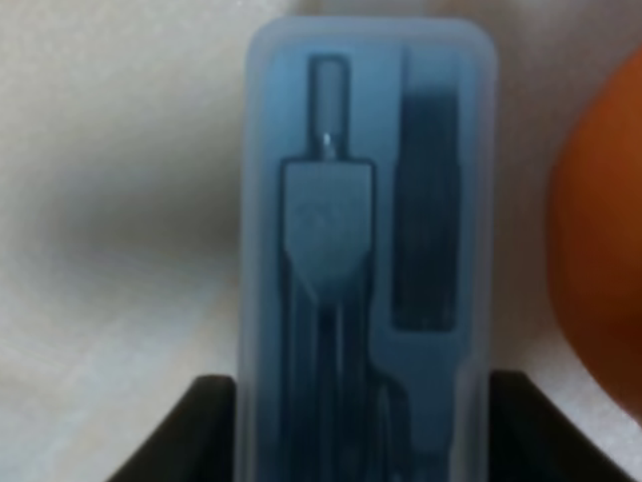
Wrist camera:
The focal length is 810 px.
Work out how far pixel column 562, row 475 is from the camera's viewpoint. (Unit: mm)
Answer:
90 mm
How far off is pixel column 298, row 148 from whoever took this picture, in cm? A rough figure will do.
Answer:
11 cm
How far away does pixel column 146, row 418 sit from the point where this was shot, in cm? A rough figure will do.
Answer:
15 cm
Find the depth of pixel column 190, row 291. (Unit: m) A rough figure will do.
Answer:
0.14 m
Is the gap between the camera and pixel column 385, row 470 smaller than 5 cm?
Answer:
no
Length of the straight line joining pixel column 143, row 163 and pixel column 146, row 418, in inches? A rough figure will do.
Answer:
2 in
